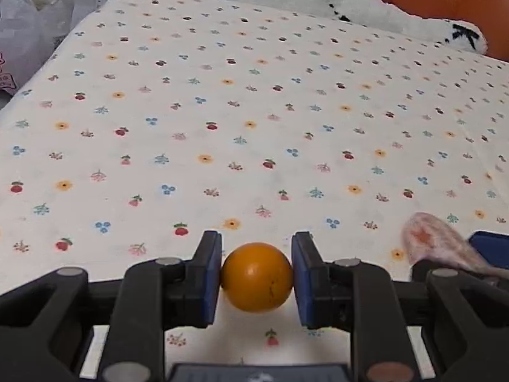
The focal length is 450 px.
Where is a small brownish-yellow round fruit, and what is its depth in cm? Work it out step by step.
Position in the image: (255, 273)
Opposite edges: (256, 242), (256, 312)
Apparent span = 312 - 242 = 70 px
Actual span ≈ 2.2 cm
Depth = focal length · actual span / apparent span = 450 · 2.2 / 70 = 14.1 cm
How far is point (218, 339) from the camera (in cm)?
17.3
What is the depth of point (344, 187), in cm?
26.4
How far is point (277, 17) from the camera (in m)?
0.445
